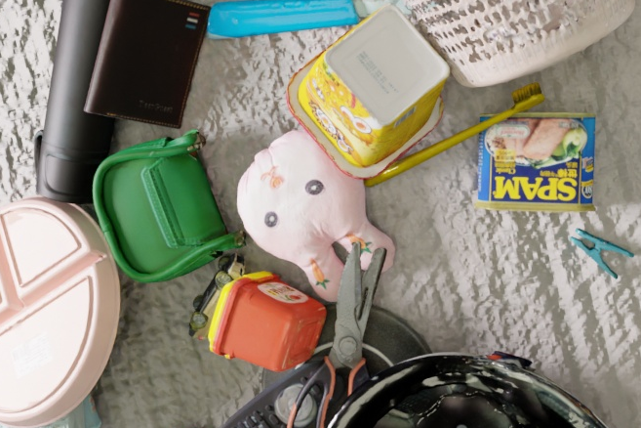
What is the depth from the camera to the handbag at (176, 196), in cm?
84.6
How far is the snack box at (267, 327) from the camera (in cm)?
82.2
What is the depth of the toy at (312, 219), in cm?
82.6
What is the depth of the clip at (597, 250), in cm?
79.1
